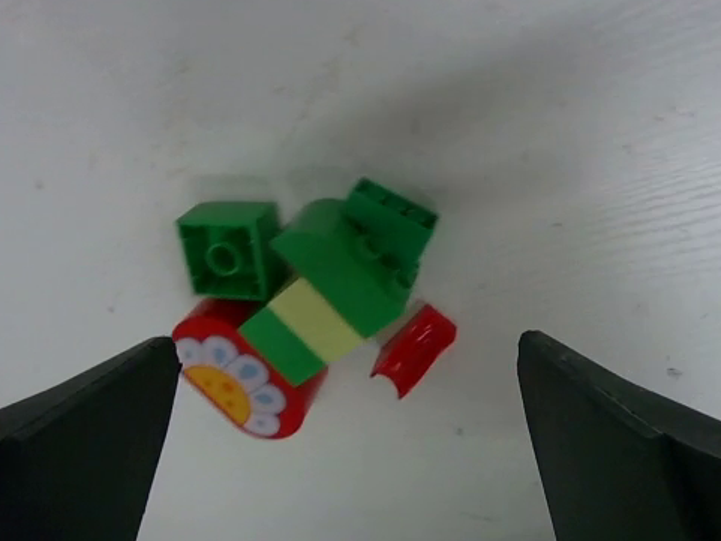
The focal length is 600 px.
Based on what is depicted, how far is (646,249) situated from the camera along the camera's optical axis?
7.75 inches

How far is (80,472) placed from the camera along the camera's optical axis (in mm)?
99

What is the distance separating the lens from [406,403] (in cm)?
25.6

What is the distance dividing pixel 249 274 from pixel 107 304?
0.096 meters

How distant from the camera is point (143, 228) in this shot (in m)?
0.250

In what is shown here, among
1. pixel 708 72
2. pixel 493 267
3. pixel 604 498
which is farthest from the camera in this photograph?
pixel 493 267

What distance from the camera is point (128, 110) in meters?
0.225

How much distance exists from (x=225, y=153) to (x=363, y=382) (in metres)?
0.111

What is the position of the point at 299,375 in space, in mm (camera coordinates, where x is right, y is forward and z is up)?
(-23, 222, -39)

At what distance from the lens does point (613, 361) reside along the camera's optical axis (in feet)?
0.721

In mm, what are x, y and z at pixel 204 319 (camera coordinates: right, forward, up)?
(-58, 223, -19)

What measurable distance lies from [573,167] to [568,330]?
0.063 meters

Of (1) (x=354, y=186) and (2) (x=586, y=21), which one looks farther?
(1) (x=354, y=186)

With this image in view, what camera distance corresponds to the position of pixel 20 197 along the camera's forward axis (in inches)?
10.24

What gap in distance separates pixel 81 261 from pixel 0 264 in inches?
1.90

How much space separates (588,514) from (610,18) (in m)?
0.137

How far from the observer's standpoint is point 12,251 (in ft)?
0.909

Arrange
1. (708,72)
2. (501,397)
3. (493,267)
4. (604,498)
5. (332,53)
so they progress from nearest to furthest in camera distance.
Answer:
(604,498) < (708,72) < (332,53) < (493,267) < (501,397)

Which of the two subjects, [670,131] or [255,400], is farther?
[255,400]

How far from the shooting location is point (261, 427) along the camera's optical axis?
0.239 meters

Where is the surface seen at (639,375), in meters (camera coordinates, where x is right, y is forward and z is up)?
(0.104, 0.219, -0.039)

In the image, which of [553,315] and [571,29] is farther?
[553,315]

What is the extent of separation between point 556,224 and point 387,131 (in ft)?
0.216
